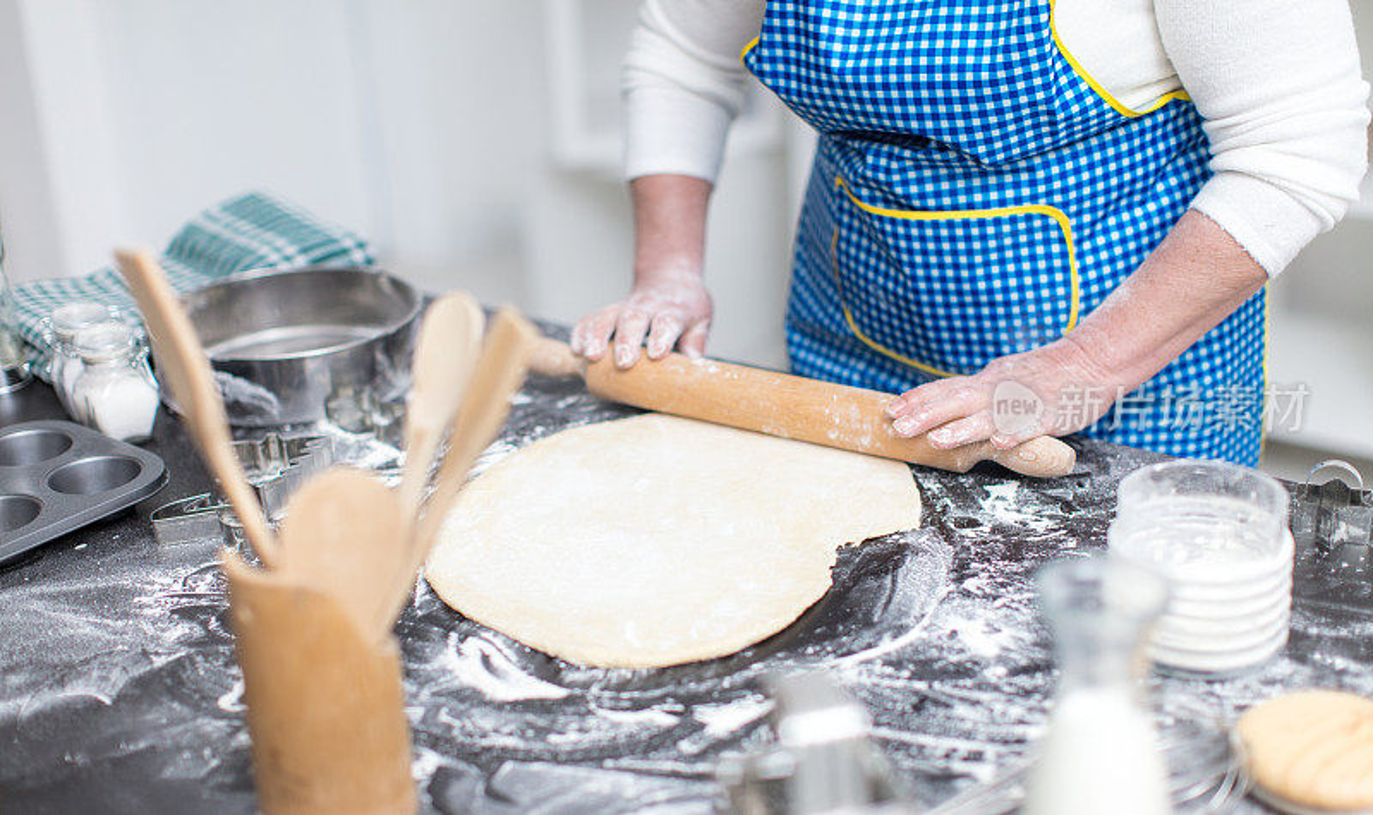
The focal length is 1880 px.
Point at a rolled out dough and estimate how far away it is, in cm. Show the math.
Pixel: (659, 537)
Endpoints: (426, 568), (917, 503)
Size in pixels = sqrt((917 - 426)**2 + (568 - 503)**2) = 495 px
Real size ~ 34.8 cm
Depth = focal length * real size / size in pixels = 1880 * 34.8 / 495 = 132.2 cm
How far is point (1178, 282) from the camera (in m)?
1.361
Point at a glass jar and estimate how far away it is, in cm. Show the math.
Pixel: (1210, 561)
Endpoints: (1179, 462), (1245, 670)
Size in pixels = sqrt((1245 - 1179)**2 + (670 - 462)**2) = 218 px
Real size ~ 13.2 cm
Depth = focal length * real size / size in pixels = 1880 * 13.2 / 218 = 113.8 cm
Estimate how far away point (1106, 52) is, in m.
1.368
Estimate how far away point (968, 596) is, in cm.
121.0
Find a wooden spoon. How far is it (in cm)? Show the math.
Pixel: (194, 392)
Endpoints: (133, 251), (270, 567)
Size in pixels = sqrt((270 - 133)**2 + (567 - 251)**2) = 344 px
Real size ~ 17.9 cm
Depth = focal length * real size / size in pixels = 1880 * 17.9 / 344 = 97.8 cm
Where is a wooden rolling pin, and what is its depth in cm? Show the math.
Pixel: (788, 407)
Endpoints: (531, 361), (1071, 469)
Size in pixels = sqrt((1071 - 531)**2 + (469 - 361)**2) = 551 px
Real size ~ 42.7 cm
Depth = focal length * real size / size in pixels = 1880 * 42.7 / 551 = 145.7 cm
